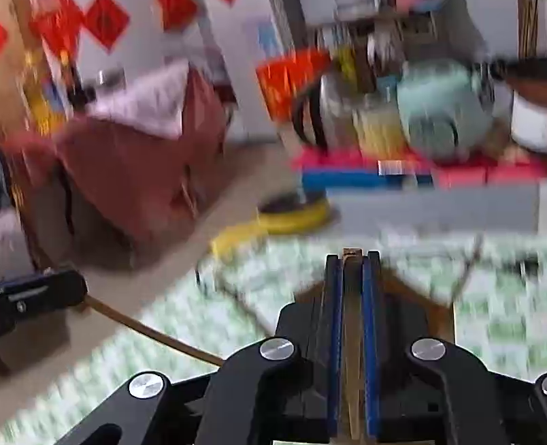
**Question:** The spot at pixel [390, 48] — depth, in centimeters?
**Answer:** 189.3 cm

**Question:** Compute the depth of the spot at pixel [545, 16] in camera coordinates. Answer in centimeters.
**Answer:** 164.6 cm

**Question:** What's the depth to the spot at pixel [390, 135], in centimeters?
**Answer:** 100.2 cm

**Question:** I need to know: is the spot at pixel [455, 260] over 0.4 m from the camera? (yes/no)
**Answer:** Yes

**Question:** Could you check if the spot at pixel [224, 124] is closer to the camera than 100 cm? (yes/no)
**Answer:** No

